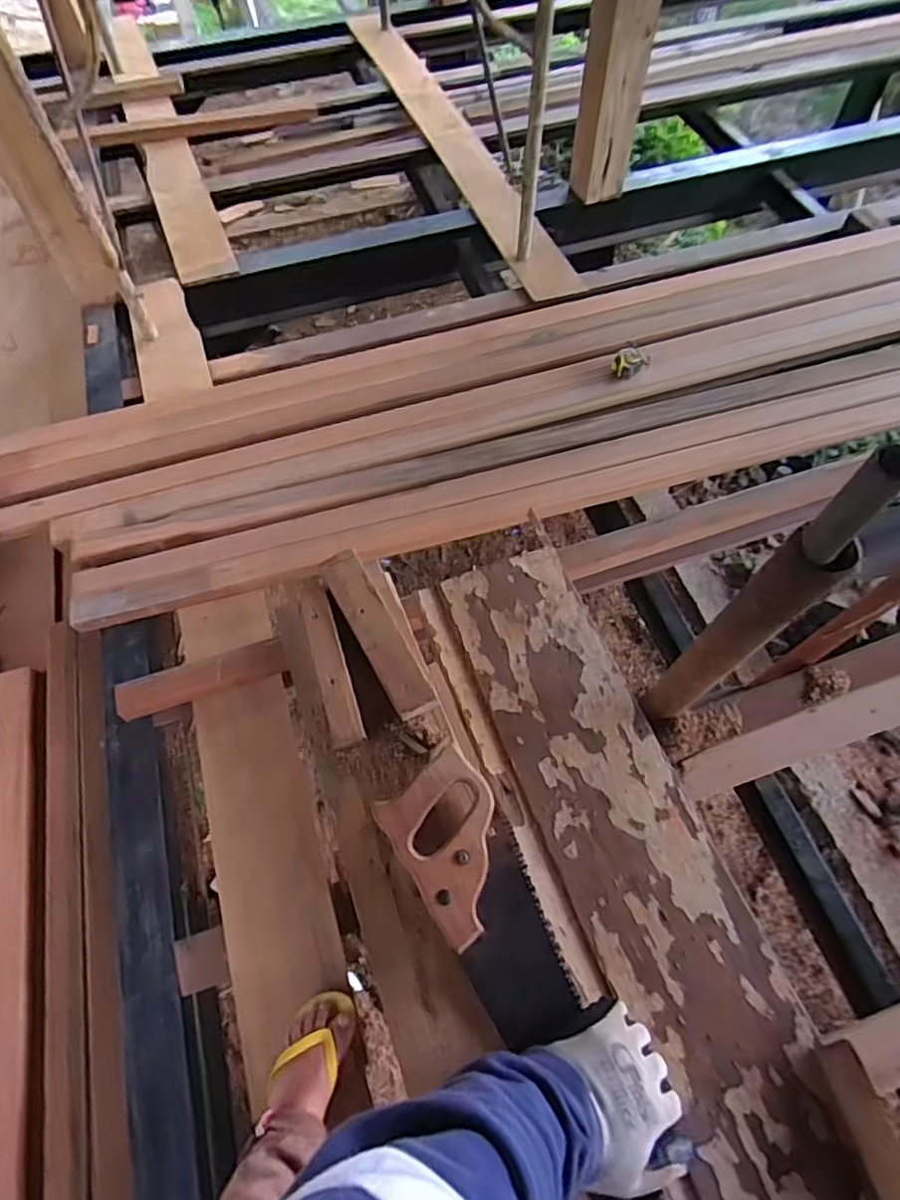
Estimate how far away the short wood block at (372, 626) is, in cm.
67.3
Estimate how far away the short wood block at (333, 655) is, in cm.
65.8
